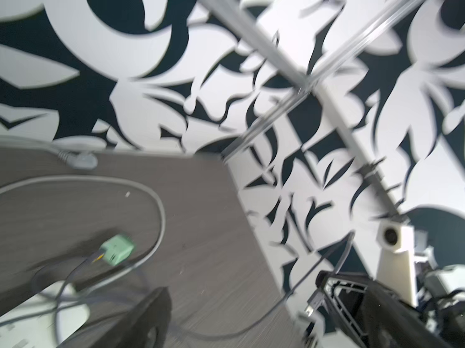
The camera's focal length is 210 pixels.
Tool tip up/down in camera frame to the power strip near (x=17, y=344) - down
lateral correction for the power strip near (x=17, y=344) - left
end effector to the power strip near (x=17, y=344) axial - 8.7 cm
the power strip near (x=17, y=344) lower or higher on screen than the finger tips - lower
